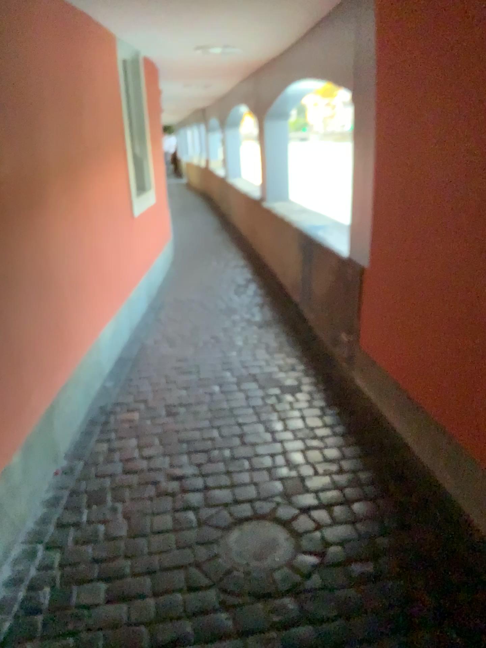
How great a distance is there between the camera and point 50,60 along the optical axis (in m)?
2.49

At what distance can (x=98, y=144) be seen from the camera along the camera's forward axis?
3.11 meters

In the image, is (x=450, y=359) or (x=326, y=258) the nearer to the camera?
(x=450, y=359)

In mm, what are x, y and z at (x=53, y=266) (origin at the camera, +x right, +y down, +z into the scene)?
(-819, -222, 2359)

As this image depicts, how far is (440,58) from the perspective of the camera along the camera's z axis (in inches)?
76.1

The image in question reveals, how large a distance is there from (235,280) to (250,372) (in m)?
1.62

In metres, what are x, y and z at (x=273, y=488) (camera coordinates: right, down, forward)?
(0.12, 0.68, 2.14)

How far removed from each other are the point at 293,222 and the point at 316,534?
3.06m

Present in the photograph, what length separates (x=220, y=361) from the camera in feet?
10.8

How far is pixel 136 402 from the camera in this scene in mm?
2877

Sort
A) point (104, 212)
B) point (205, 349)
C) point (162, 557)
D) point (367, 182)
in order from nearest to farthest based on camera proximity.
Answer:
point (162, 557), point (367, 182), point (104, 212), point (205, 349)

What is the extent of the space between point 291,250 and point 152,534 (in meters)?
2.94

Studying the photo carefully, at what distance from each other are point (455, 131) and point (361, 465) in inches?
52.2

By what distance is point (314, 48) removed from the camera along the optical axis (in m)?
3.78

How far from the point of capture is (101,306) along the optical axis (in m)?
3.13

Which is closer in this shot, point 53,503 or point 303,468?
point 53,503

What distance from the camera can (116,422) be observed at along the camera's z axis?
2.70 m

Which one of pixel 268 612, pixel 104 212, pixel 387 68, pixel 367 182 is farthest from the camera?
pixel 104 212

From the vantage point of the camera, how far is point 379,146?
2514 mm

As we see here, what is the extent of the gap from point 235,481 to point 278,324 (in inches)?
70.6

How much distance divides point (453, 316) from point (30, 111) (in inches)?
71.5

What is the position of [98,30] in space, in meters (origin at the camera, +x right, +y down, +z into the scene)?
(-0.80, -1.60, 3.04)

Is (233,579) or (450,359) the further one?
(450,359)
